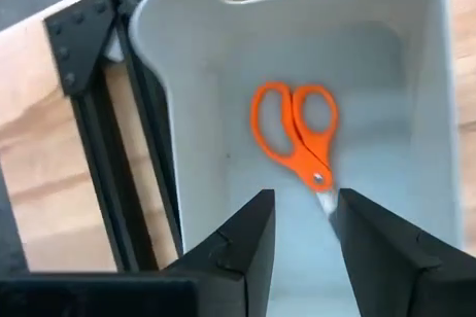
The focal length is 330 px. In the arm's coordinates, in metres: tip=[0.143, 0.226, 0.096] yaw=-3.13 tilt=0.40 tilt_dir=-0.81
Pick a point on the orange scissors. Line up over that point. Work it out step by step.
Orange scissors: pixel (299, 145)
Where the gripper would land: (341, 162)
Error right in the image ≈ -0.027 m
Error up in the image ≈ 0.011 m
Image right, in the arm's axes = (cos(yaw), sin(yaw)) = (cos(-3.13), sin(-3.13)) = (-1.000, -0.012)
Image up, in the arm's axes = (-sin(yaw), cos(yaw)) = (0.012, -1.000)
Move = error right × image right + error up × image up = -0.027 × (-1.000, -0.012) + 0.011 × (0.012, -1.000) = (0.027, -0.011) m
Goal = tip + move = (0.143, 0.226) + (0.027, -0.011) = (0.170, 0.215) m
Length of the move = √(0.027² + (-0.011)²) = 0.029 m
Lined up already (within 0.02 m)? 0.029 ≥ 0.02, so no
